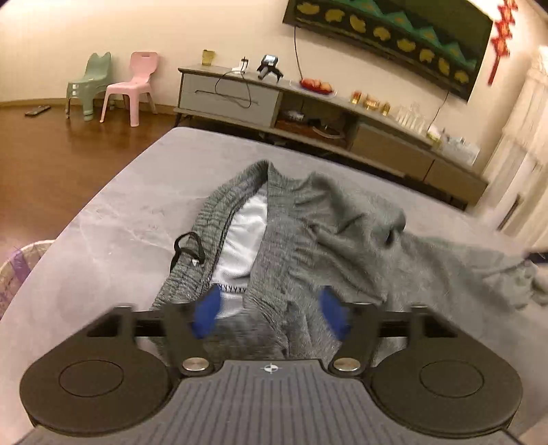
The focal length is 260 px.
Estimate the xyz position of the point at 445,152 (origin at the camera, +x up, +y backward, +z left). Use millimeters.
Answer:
(581, -1510, -1300)

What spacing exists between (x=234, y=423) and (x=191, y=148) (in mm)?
471

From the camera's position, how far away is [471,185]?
1448 mm

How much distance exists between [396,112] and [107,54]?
236.7 centimetres

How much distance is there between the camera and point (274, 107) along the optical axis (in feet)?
4.532

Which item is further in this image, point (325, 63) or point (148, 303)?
point (325, 63)

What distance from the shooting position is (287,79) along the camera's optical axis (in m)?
1.550

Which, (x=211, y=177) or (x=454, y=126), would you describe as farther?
(x=454, y=126)

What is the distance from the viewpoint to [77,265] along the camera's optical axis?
0.696 ft

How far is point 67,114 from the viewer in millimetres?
1492

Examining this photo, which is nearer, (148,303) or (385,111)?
(148,303)

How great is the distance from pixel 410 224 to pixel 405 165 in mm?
1277

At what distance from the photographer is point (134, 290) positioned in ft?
0.704

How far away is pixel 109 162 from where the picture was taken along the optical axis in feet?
3.910

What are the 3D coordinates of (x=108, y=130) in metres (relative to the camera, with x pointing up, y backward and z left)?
(0.706, -1.454, 1.147)

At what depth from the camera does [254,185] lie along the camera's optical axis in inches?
13.86

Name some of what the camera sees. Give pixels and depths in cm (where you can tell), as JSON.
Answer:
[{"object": "black drawstring", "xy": [187, 248], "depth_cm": 25.1}, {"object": "grey table", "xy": [113, 219], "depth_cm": 27.2}, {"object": "pink chair", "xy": [134, 86], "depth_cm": 143.1}, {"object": "basket", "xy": [17, 270]}, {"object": "TV cabinet", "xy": [308, 113], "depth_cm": 160.6}, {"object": "green chair", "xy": [89, 84], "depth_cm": 137.3}]

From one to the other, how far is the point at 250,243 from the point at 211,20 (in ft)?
6.081
